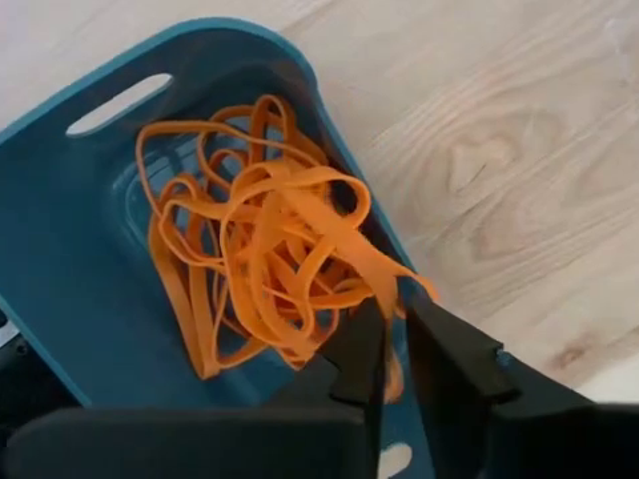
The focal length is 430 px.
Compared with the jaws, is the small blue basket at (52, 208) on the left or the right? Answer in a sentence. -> For alignment with the small blue basket at (52, 208), the direction of travel is left.
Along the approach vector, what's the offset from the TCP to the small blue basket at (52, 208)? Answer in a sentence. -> Ignoring sideways offset, the small blue basket at (52, 208) is ahead of the fingertips along the gripper's axis by 1.3 inches.
